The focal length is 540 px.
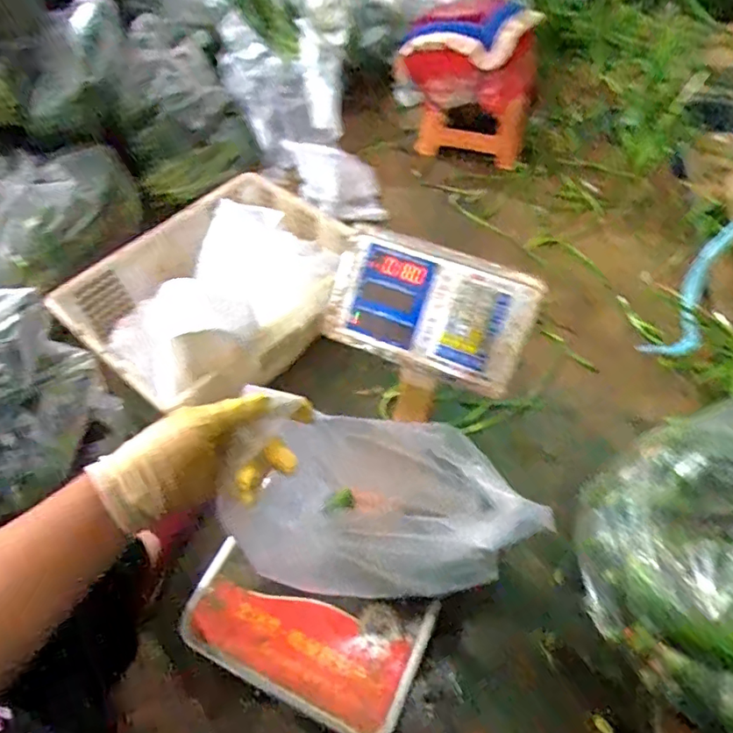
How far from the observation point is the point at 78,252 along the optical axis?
1203 mm

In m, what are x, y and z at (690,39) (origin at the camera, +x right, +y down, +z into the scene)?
(1.002, -1.010, 1.681)

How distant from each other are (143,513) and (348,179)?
107.3 cm

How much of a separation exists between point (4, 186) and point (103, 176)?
0.682 feet

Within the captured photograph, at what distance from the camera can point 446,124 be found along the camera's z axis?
1.48 m

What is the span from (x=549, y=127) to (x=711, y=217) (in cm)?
68.7

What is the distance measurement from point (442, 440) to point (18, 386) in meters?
0.56

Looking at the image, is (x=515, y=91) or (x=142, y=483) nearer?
(x=142, y=483)

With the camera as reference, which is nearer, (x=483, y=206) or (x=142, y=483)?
(x=142, y=483)

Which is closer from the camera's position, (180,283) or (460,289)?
(460,289)

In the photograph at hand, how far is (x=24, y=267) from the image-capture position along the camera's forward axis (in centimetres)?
106.2

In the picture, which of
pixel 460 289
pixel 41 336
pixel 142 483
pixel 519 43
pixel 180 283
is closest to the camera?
pixel 142 483

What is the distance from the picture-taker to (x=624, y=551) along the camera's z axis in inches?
23.08

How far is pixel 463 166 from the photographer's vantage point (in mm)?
1525

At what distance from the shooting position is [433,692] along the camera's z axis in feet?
2.43

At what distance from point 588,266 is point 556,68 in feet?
3.12

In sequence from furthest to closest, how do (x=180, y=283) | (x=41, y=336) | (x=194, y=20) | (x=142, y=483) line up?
(x=194, y=20) > (x=180, y=283) > (x=41, y=336) > (x=142, y=483)

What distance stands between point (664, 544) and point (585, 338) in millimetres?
584

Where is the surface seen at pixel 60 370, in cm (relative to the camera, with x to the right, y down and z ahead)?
(-44.4, 0.6, 79.0)

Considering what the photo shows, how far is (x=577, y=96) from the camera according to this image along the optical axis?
1.69 metres

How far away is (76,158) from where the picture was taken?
1093 millimetres

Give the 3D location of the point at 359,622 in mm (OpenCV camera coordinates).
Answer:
(-10, 328, 698)

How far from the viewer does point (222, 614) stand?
2.309ft
